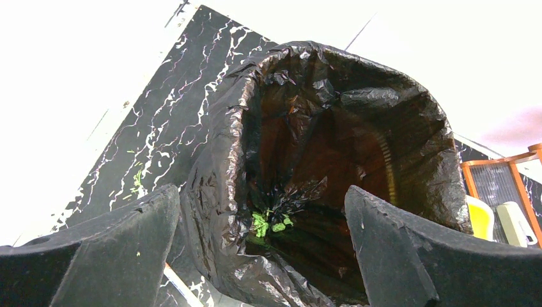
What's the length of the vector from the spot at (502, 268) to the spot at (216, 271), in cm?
About 19.7 centimetres.
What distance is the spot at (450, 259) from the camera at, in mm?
The spot at (450, 259) sits about 65 millimetres away.
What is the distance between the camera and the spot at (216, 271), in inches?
Roughly 8.5 inches from the viewpoint.
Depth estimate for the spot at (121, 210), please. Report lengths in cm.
10.4 centimetres from the camera.
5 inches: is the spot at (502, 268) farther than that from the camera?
no
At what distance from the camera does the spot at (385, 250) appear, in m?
Its depth is about 0.100 metres.
